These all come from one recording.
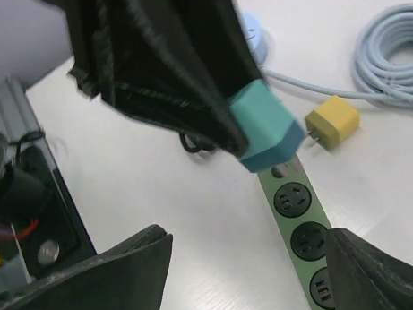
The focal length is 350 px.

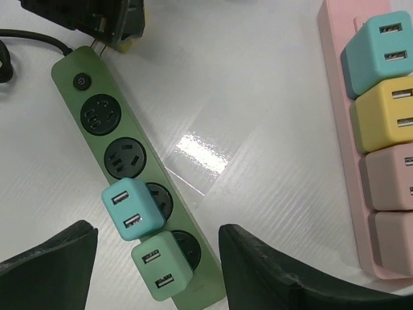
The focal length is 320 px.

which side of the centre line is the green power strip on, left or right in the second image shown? left
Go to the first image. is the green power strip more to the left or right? right
